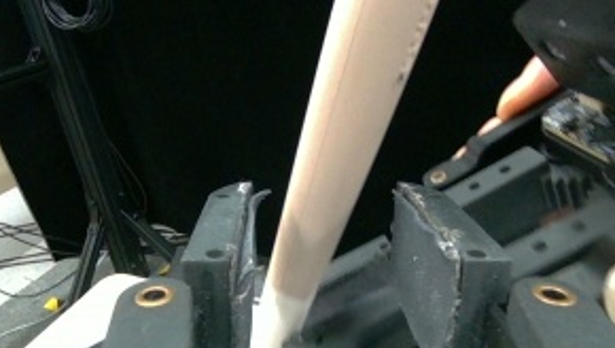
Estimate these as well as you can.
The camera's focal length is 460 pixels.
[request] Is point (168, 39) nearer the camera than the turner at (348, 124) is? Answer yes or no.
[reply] No
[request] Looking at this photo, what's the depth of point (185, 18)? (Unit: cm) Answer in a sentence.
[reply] Point (185, 18) lies at roughly 108.1 centimetres from the camera.
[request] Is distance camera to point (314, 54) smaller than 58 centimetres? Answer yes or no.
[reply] No
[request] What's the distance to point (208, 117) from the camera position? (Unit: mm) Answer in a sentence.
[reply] The z-distance from the camera to point (208, 117) is 1198 millimetres.
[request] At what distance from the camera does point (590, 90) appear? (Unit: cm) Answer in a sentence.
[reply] From the viewpoint of this photo, point (590, 90) is 12.3 centimetres away.
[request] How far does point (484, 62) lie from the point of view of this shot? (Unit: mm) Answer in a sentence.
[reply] Measured from the camera, point (484, 62) is 896 millimetres away.
